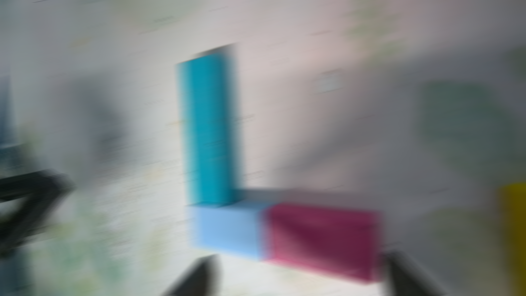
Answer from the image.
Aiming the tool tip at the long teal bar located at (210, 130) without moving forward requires 56 millimetres to the left and 37 millimetres up.
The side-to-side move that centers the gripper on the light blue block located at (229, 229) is 43 millimetres to the left.
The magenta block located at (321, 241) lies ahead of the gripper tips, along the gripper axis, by 10 millimetres.
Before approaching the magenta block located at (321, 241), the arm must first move 10 millimetres to the right and 0 millimetres up.
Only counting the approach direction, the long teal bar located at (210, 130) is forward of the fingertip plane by 56 millimetres.
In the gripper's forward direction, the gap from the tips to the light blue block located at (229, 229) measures 30 millimetres.
